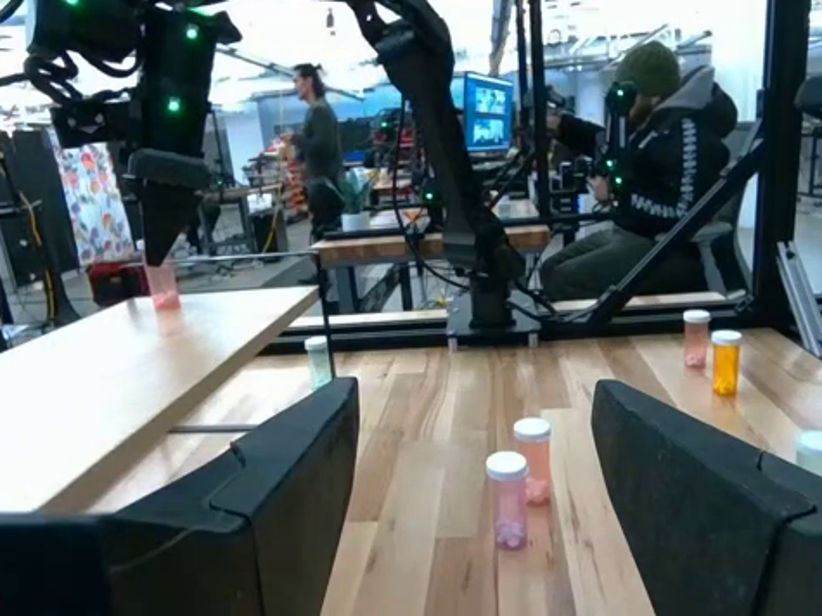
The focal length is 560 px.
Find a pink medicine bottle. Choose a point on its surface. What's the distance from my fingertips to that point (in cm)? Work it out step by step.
Where the fingertips would meet: pixel (488, 407), depth ≈ 11.0 cm
Pink medicine bottle: pixel (507, 468), depth ≈ 35.8 cm
Ahead = object depth − fingertip depth = 35.8 − 11.0 = 24.8 cm
Right of the fingertips ≈ 3.6 cm
Down from the fingertips ≈ 8.2 cm
Distance = √(ahead² + right² + down²) = √(24.8² + 3.6² + 8.2²) = 26.4 cm
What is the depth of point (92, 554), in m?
0.034
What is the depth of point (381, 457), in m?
0.506
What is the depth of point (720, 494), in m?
0.069
